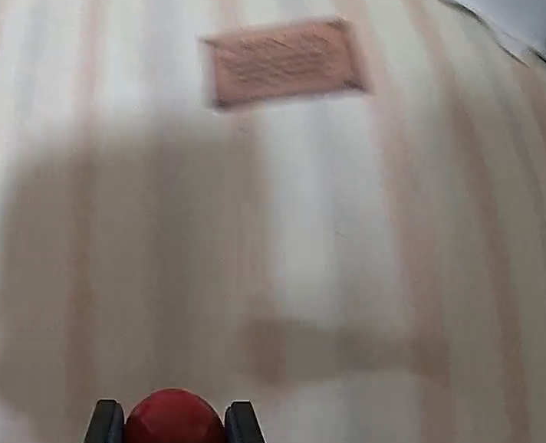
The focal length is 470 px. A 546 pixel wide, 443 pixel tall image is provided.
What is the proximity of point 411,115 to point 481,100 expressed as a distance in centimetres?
4.0

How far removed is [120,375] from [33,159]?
127 mm

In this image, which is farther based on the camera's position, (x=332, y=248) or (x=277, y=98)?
(x=277, y=98)

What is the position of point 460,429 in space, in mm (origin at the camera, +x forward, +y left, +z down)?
(167, -79, 78)

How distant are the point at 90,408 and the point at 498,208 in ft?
0.66

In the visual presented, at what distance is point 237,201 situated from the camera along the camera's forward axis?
208 millimetres

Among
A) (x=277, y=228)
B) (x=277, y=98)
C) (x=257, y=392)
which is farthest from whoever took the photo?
(x=277, y=98)

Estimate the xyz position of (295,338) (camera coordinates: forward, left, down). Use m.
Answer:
(0.186, -0.010, 0.046)

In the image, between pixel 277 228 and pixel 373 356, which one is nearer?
pixel 373 356

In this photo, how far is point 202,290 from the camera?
19.6cm

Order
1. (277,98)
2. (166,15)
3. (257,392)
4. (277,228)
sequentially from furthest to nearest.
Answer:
(166,15) → (277,98) → (277,228) → (257,392)

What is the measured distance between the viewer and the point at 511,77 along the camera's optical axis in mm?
219

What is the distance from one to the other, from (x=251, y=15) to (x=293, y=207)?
0.382 feet

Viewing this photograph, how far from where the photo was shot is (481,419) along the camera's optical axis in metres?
0.17

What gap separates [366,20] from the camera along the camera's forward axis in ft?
0.78

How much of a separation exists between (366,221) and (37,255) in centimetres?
15.4

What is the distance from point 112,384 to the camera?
7.29 inches

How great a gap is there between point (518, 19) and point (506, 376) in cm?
18.0

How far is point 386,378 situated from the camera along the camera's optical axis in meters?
0.18

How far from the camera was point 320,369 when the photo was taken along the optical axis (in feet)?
0.59

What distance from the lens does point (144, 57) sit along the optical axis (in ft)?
0.80

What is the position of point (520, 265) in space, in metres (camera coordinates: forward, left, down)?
(0.187, -0.109, 0.015)

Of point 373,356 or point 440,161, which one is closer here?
point 373,356
